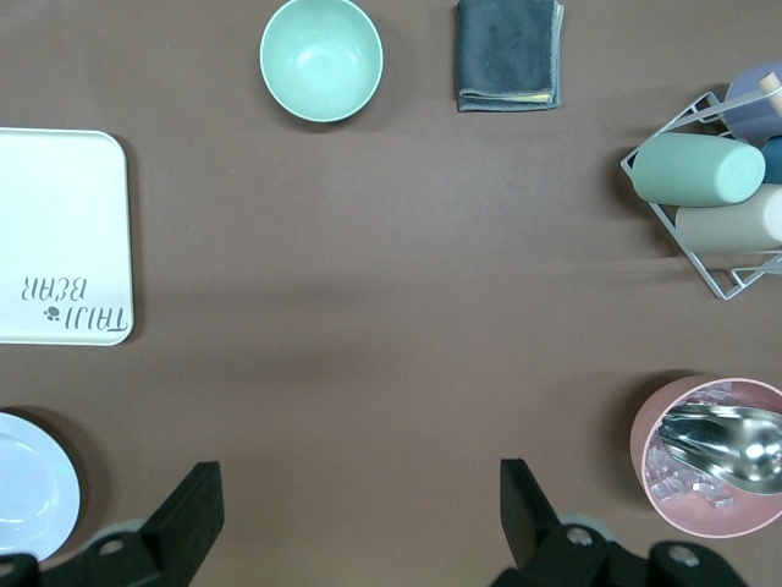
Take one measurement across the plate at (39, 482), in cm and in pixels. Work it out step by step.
Actual size ≈ 17.8 cm
Edge pixels: (40, 428), (40, 559)
Apparent size = 559 - 428 = 131 px
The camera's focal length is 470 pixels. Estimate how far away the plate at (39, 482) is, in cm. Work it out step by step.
Distance from the camera = focal length × actual size / apparent size = 470 × 17.8 / 131 = 63.9 cm
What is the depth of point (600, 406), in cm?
62.8
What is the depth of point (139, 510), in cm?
64.7
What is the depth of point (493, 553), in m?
0.657
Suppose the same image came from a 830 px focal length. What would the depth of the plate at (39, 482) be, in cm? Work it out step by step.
Distance from the camera = focal length × actual size / apparent size = 830 × 17.8 / 131 = 112.8 cm
